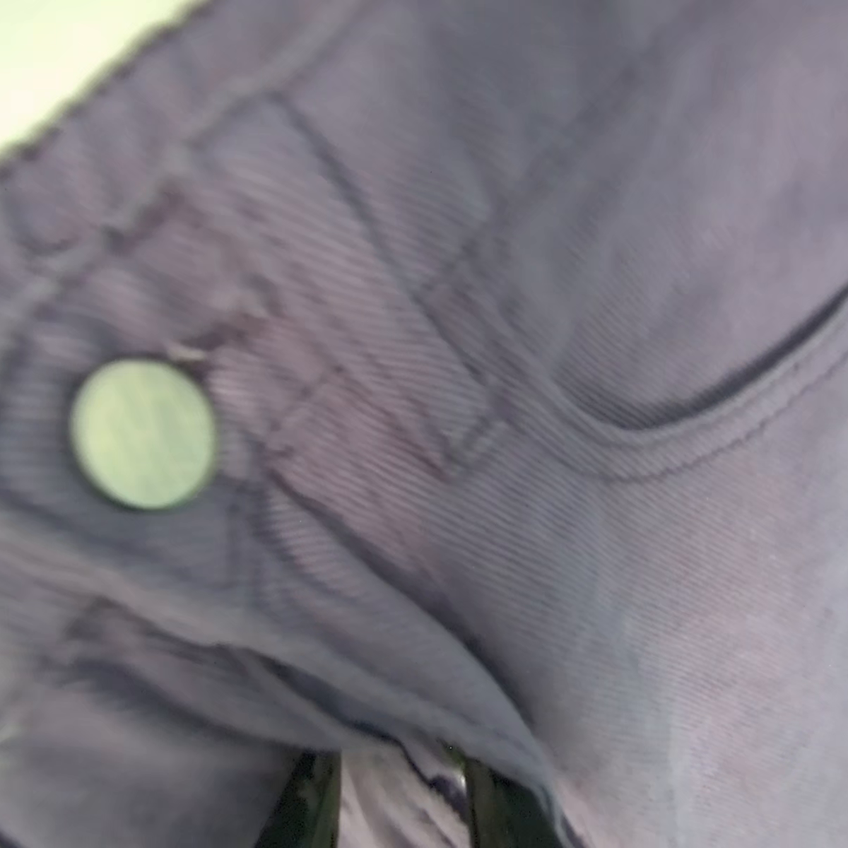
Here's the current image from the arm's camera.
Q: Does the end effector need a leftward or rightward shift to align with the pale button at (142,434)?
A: Aligning the TCP with the pale button at (142,434) requires a shift to the left.
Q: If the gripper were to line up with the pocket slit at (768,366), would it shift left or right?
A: The lateral correction needed for the pocket slit at (768,366) is to the right.
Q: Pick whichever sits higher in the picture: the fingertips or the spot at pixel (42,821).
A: In the picture, the fingertips appear higher than the spot at pixel (42,821).
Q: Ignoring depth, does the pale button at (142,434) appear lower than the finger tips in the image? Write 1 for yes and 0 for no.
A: 0.
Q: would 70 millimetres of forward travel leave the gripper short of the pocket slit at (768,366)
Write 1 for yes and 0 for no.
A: 0
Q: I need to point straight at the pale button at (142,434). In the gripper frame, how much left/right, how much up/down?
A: Aligning the claw with the pale button at (142,434) in the gripper's frame takes 0.043 metres left and 0.056 metres up.
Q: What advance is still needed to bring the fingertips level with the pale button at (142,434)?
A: For the fingertips to be even with the pale button at (142,434), the arm must advance 0.013 metres.
